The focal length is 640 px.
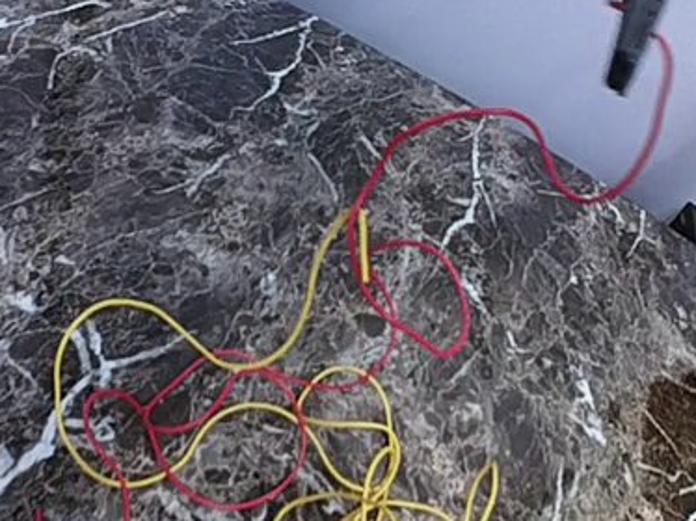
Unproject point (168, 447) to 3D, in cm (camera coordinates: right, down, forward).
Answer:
(-7.1, 7.4, 24.0)

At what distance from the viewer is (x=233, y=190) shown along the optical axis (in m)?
0.351

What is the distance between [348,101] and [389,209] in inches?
4.50

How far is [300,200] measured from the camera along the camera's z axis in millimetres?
368

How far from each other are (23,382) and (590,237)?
397 millimetres

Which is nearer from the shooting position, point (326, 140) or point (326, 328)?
point (326, 328)

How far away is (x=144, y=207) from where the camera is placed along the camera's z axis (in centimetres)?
31.8

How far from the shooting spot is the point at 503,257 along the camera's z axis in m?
0.403

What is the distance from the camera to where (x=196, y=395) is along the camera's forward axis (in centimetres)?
26.0

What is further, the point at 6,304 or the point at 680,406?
the point at 680,406

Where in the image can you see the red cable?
[495,112]

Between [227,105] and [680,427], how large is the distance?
0.358 meters

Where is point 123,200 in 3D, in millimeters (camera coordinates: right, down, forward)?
(-116, -30, 316)

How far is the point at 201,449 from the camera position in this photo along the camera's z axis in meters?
0.245

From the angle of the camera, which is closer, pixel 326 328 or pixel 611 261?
pixel 326 328

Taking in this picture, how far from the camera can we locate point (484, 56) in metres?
0.581

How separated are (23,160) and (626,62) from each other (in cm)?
29.4

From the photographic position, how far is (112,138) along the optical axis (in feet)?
1.121
